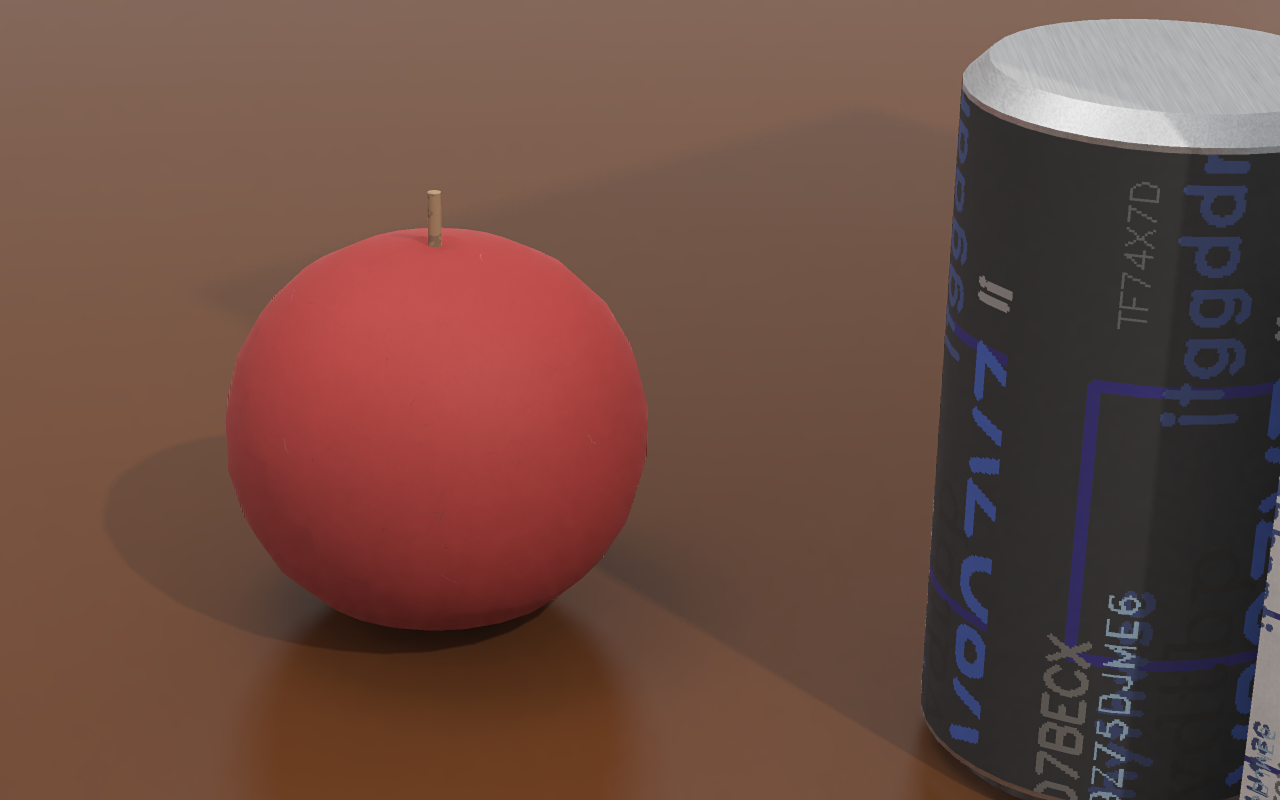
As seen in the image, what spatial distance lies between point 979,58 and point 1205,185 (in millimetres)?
51

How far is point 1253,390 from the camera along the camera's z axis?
1.277ft

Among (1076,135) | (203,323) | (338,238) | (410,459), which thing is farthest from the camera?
(338,238)

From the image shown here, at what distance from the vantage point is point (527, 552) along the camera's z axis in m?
0.450

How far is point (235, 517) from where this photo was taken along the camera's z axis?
0.525 meters

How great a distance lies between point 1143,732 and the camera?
0.411 meters

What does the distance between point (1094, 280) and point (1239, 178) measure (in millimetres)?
26

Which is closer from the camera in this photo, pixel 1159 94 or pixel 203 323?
pixel 1159 94

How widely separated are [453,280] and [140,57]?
44.3cm

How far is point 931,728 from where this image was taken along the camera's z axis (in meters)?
0.440

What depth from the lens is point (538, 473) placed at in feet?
1.458

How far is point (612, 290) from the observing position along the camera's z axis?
656mm

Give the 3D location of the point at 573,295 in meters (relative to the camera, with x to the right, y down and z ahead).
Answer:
(-0.012, -0.019, 0.462)

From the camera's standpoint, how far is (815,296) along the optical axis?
654mm

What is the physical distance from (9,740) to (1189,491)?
0.675ft

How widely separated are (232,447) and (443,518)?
4.7 cm

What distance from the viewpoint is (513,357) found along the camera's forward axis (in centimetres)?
44.4

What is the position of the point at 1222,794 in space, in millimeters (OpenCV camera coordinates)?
(96, 65, 419)

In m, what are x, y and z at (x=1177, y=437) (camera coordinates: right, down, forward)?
(0.083, 0.006, 0.390)

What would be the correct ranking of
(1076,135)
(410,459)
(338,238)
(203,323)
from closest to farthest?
(1076,135) → (410,459) → (203,323) → (338,238)

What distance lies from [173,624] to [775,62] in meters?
0.441

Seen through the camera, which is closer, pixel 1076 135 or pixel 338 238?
pixel 1076 135

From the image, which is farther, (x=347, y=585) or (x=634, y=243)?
(x=634, y=243)
